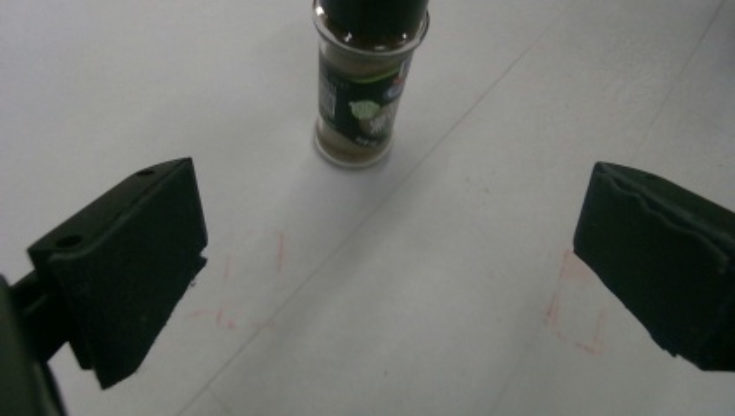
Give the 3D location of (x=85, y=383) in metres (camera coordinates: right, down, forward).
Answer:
(-0.104, 0.065, 0.137)

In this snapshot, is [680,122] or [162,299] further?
[680,122]

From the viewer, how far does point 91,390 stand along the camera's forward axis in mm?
137

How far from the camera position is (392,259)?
0.571 feet

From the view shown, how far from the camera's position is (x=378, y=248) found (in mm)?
176

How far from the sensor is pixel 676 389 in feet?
0.533

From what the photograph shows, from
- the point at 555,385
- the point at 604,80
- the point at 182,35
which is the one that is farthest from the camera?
the point at 604,80

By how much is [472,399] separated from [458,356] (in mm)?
17

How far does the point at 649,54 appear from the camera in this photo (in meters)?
0.269

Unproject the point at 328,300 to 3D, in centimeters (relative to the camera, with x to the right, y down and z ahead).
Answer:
(-1.7, 4.0, 16.2)

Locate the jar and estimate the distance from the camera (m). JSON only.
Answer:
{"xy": [364, 89], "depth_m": 0.142}

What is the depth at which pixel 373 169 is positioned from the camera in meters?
0.196

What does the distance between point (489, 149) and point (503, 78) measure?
6.0 cm

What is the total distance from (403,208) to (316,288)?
5.8 centimetres

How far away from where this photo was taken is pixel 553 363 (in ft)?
0.528

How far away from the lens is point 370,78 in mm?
138

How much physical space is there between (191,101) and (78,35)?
0.269ft

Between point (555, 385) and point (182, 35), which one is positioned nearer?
point (555, 385)
